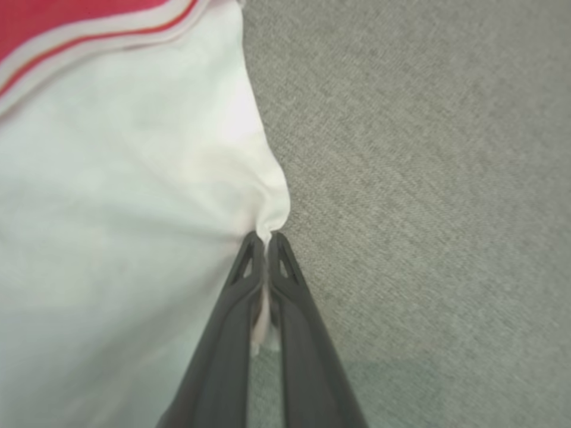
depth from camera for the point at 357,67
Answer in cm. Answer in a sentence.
The range from the camera to the point at 357,67 is 11.8 cm.
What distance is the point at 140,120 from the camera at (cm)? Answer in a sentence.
The estimated depth of the point at 140,120 from the camera is 9.1 cm.
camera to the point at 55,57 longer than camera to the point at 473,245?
nope
